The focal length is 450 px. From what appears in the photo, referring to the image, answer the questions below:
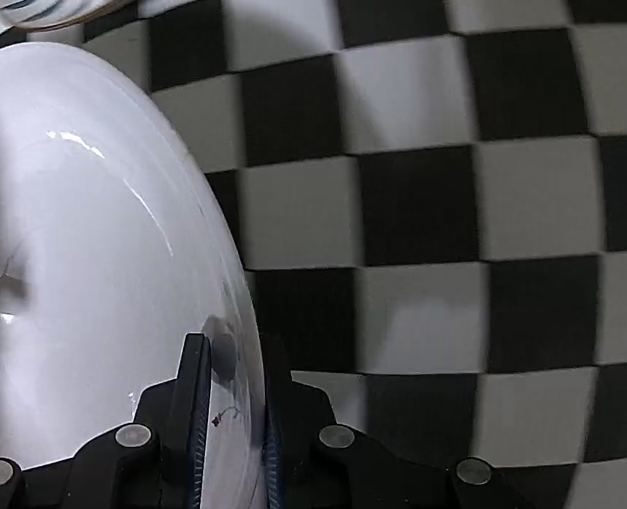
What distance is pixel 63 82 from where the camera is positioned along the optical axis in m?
0.116

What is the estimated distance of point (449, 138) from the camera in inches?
5.21

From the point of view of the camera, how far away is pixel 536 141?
0.406 feet

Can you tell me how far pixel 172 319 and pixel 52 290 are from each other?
0.205ft

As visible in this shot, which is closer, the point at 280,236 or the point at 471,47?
the point at 471,47

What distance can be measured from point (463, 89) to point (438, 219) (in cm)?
4.2

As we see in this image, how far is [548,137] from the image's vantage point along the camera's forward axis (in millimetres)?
123

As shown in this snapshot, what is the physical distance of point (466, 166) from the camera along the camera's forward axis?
0.132 metres

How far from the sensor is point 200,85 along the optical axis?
0.156 metres

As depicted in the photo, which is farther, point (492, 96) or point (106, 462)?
point (492, 96)

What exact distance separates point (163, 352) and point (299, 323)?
4.7cm

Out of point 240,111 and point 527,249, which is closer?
point 527,249

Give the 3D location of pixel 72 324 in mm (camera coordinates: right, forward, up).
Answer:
(-93, 156, -29)

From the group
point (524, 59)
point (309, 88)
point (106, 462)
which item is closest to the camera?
point (106, 462)

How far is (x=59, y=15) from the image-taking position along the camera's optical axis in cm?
17.1

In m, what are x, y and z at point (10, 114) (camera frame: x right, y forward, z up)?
(-0.112, 0.135, 0.053)

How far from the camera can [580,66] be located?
116 millimetres

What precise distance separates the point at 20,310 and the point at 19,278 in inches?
0.57

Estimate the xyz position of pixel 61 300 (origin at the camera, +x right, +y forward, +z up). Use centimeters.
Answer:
(-9.8, 15.6, -2.0)

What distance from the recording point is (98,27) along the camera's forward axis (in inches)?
6.68

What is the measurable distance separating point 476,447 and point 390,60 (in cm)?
13.1

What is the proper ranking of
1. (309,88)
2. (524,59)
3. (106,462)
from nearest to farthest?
1. (106,462)
2. (524,59)
3. (309,88)

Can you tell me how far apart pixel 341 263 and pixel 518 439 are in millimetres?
87
